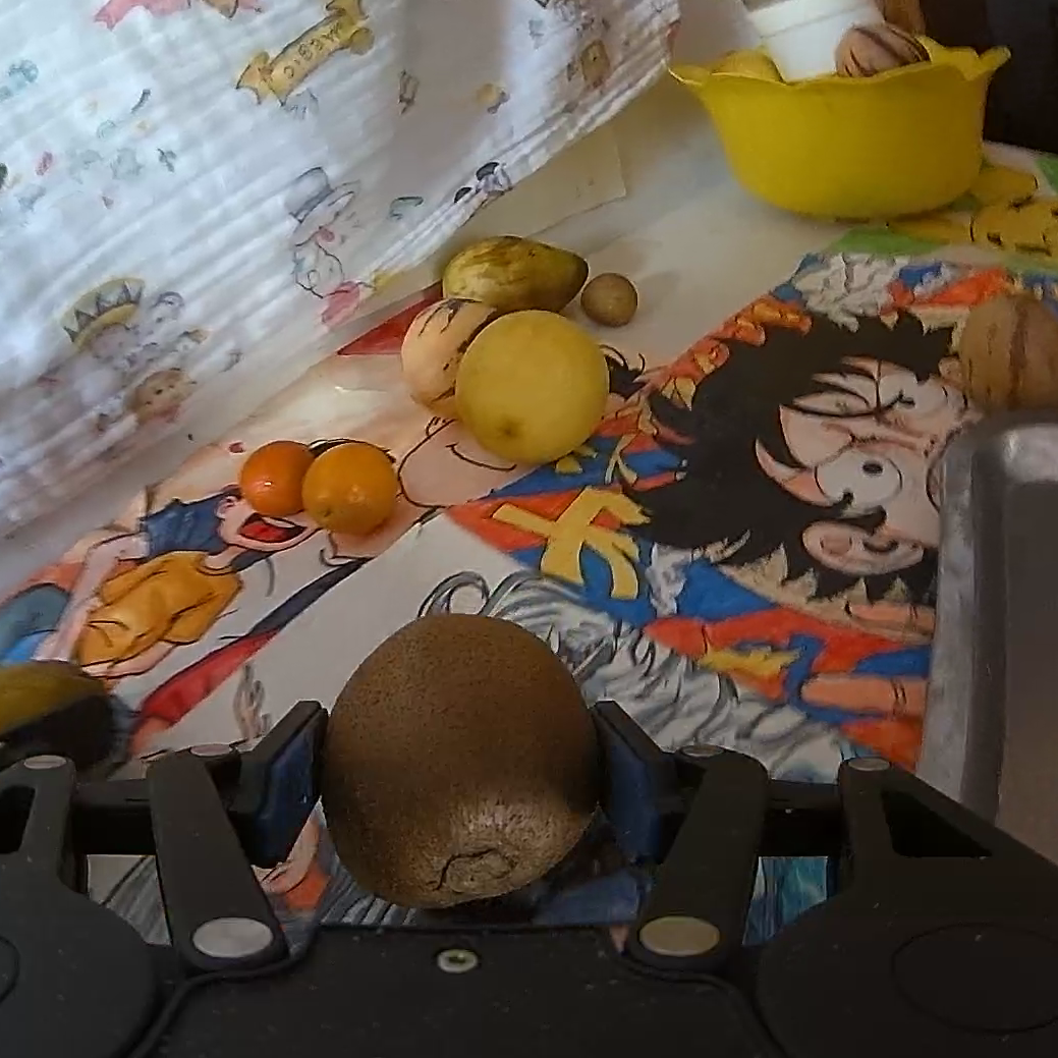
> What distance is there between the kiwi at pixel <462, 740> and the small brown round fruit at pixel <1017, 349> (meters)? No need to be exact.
0.22 meters
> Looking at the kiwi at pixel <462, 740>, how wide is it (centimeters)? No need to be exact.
5 centimeters
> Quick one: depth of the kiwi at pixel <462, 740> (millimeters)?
114 millimeters
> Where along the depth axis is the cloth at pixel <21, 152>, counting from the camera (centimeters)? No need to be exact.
22 centimeters
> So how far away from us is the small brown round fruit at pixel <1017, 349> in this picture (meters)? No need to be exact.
0.20 meters
